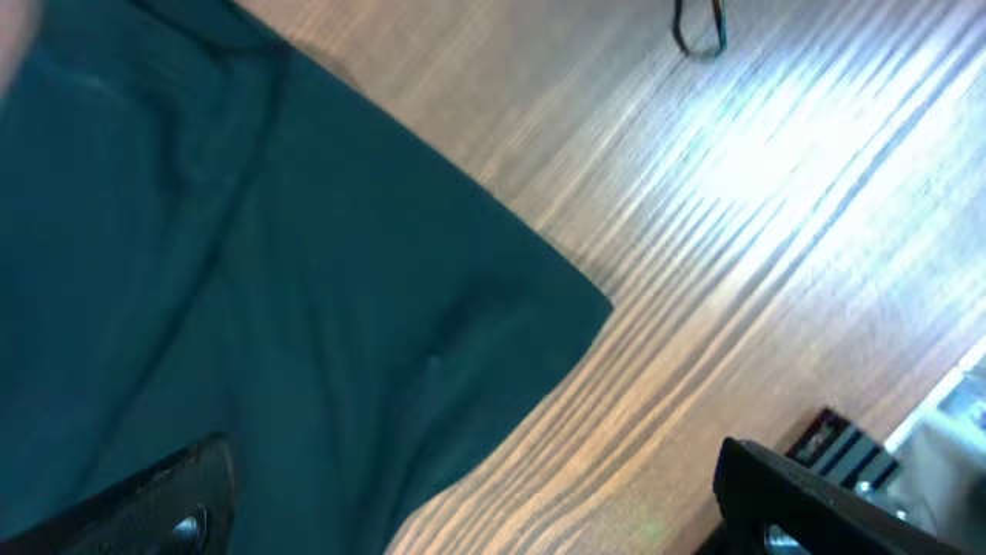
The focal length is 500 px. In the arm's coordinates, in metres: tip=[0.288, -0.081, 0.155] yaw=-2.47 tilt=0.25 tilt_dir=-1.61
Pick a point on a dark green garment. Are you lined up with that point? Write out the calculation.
Dark green garment: pixel (275, 287)
Going straight down, the gripper lands at: (435, 267)
Error right in the picture ≈ -0.079 m
Error up in the picture ≈ -0.008 m
Picture right, in the arm's axes = (cos(yaw), sin(yaw)) = (cos(-2.47), sin(-2.47)) = (-0.783, -0.622)
Picture up, in the arm's axes = (-sin(yaw), cos(yaw)) = (0.622, -0.783)
Move = error right × picture right + error up × picture up = -0.079 × (-0.783, -0.622) + (-0.008) × (0.622, -0.783) = (0.057, 0.055) m
Goal = tip + move = (0.288, -0.081) + (0.057, 0.055) = (0.345, -0.026) m
Length of the move = √(0.057² + 0.055²) = 0.079 m
Lined up (within 0.02 m)? 0.079 ≥ 0.02, so no
